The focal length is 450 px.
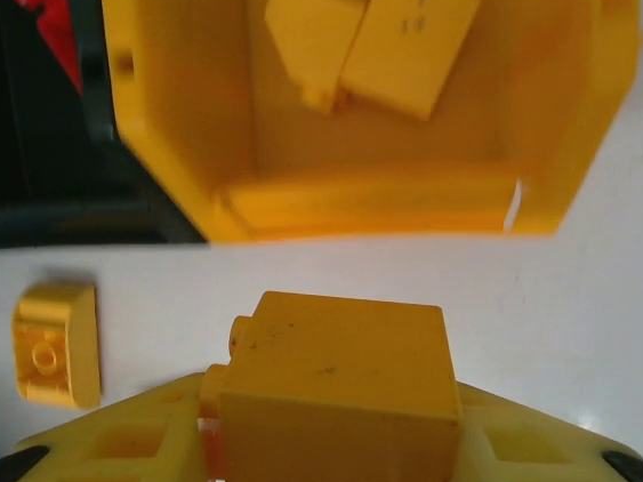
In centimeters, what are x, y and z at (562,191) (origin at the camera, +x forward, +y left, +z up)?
(12.6, -6.8, 1.4)

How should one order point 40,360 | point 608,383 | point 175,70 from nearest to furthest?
1. point 175,70
2. point 608,383
3. point 40,360

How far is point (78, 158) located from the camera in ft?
0.683

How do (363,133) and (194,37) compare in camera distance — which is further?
(363,133)

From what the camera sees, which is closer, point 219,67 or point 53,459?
point 53,459

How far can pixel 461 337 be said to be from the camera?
0.186m

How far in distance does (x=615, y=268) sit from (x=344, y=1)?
0.139 m

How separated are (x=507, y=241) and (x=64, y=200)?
171 mm

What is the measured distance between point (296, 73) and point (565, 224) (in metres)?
0.115

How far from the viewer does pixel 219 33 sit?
15.5 cm

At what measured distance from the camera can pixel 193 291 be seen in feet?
0.688

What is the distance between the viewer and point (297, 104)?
0.597ft

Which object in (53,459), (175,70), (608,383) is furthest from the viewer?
(608,383)

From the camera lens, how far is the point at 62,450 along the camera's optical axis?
63 millimetres

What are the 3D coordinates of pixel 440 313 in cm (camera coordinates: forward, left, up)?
(8.4, -2.2, -1.3)

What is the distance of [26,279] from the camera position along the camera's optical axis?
0.230 m

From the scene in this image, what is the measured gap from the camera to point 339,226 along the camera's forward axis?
156 mm

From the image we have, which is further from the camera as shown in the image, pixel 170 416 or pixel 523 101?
pixel 523 101

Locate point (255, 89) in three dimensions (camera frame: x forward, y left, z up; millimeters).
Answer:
(183, 27, 62)

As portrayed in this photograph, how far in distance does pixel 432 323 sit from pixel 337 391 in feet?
0.078

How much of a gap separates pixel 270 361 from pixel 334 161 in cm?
12.3

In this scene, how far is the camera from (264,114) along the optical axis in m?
0.185

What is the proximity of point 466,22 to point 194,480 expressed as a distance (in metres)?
0.139
